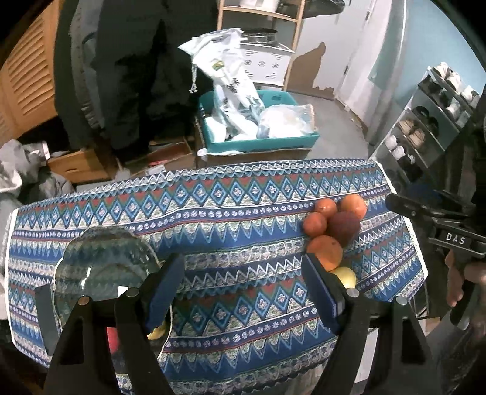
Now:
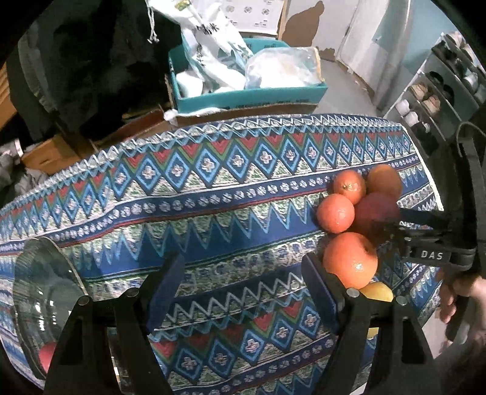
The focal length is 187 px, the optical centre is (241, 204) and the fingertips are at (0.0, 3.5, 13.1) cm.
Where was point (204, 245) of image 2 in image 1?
[234, 238]
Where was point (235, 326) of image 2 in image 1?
[253, 288]
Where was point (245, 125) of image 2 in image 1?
[260, 167]
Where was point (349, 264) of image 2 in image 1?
[323, 256]
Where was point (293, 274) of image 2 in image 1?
[288, 260]
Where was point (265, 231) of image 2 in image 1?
[271, 234]
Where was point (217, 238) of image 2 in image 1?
[242, 235]
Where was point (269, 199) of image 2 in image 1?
[273, 215]
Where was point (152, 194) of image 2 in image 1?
[203, 206]
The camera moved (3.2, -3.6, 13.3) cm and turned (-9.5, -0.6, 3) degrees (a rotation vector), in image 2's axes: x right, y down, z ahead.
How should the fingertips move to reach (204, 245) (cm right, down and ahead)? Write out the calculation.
Same point in image 1: (234, 238)
Lens distortion: small
Without the rotation = (234, 238) rotated by (9.5, 0.6, -3) degrees = (237, 207)
Disparity in y = 207 - 245 = -38 px
Pixels from centre = 207 - 204 = 3 px
Depth = (focal length * move down - pixels from centre * move ahead) / disparity = (187 * (-3.6) - 3 * 13.3) / (-38) = (-673.2 - 39.9) / (-38) = -713.1 / (-38) = 18.8 cm
Right of the camera ≈ -3.9 cm
Down from the camera ≈ 4.2 cm
Offset = (right, down, depth) - fingertips = (-3.9, 4.2, 18.8) - (0.0, 3.5, 13.1) = (-3.9, 0.7, 5.7) cm
If I closed now, would that point be between the fingertips? no
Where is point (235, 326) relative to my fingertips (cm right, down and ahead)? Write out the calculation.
Same point in image 1: (253, 288)
Lens distortion: too large to triangulate
Depth ≈ 15.7 cm
Right of the camera ≈ -0.6 cm
Down from the camera ≈ 12.1 cm
Offset = (right, down, depth) - fingertips = (-0.6, 12.1, 15.7) - (0.0, 3.5, 13.1) = (-0.6, 8.6, 2.6) cm
If I closed now, would that point be between the fingertips? no
